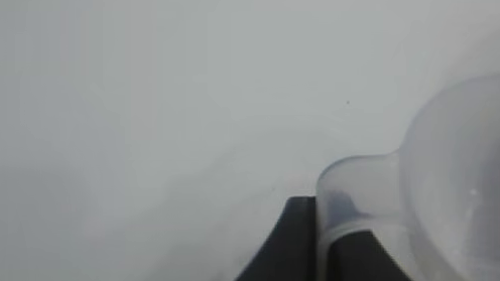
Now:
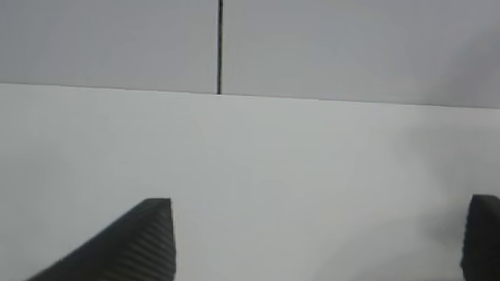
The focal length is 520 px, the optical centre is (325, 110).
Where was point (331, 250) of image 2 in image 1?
[498, 62]
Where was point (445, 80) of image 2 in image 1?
out of view
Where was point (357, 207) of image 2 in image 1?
out of view
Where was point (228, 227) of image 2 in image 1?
[345, 59]
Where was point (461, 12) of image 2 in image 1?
out of view
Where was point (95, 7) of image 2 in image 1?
out of view
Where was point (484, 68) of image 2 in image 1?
out of view
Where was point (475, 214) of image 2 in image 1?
on the gripper
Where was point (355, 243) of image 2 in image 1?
out of view
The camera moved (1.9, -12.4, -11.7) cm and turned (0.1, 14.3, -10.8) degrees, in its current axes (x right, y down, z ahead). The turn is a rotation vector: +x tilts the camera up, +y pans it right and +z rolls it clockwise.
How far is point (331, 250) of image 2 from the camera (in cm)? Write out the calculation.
In image 1: (498, 62)
Lens distortion: small
With the camera's turn undone = (498, 62) rotated by (-0.1, -14.3, 10.8) degrees = (368, 85)
Disparity in y = 85 - 250 = -165 px
Pixels from centre = 85 - 110 = -25 px
Depth = (focal length * move down - pixels from centre * move ahead) / disparity = (520 * (-12.4) - (-25) * (-11.7)) / (-165) = (-6448 - 292.5) / (-165) = -6740.5 / (-165) = 40.9 cm
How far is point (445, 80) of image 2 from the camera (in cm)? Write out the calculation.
In image 1: out of view, so can't triangulate
Estimated depth ≈ 53.8 cm
